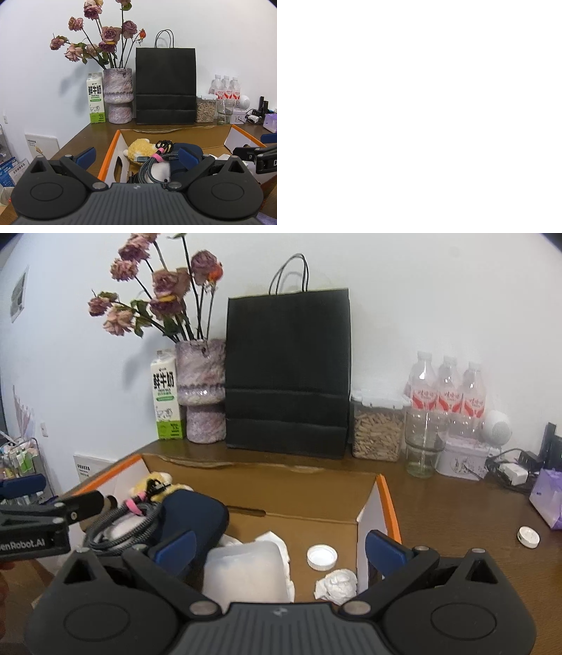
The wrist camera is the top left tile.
the pink strap seen at x=157, y=157 distance to camera	21.1 centimetres.
3D distance between the point at x=234, y=37 and the pink strap seen at x=157, y=157	79.3 centimetres.
depth of the point at x=55, y=120	73.7 centimetres.
the point at x=196, y=176-to-point at x=156, y=39 depth gap	47.7 centimetres.
